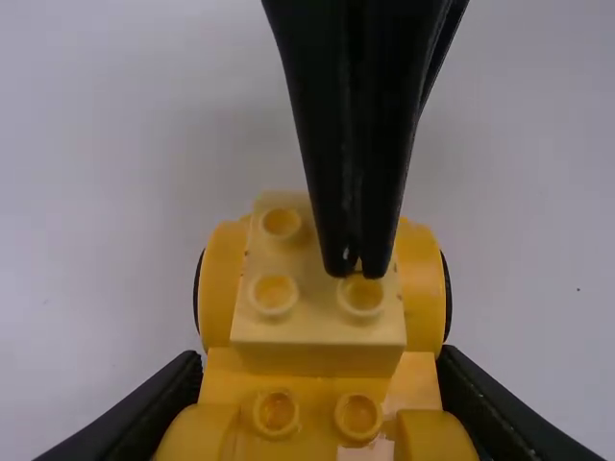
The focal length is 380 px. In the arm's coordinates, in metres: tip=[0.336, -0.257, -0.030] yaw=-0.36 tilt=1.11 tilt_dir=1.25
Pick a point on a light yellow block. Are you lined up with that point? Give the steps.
Light yellow block: pixel (293, 327)
Going straight down, the gripper lands at: (317, 370)
Offset right in the image ≈ -0.001 m
Offset up in the image ≈ -0.003 m
Image right, in the arm's axes = (cos(yaw), sin(yaw)) = (cos(-0.36), sin(-0.36)) = (0.936, -0.352)
Image up, in the arm's axes = (-sin(yaw), cos(yaw)) = (0.352, 0.936)
Move = offset right × image right + offset up × image up = -0.001 × (0.936, -0.352) + (-0.003) × (0.352, 0.936) = (-0.002, -0.002) m
New position = tip + move = (0.336, -0.257) + (-0.002, -0.002) = (0.334, -0.259) m
Length of the move = √((-0.002)² + (-0.002)²) = 0.003 m
Lined up (within 0.02 m)? 0.003 < 0.02, so yes
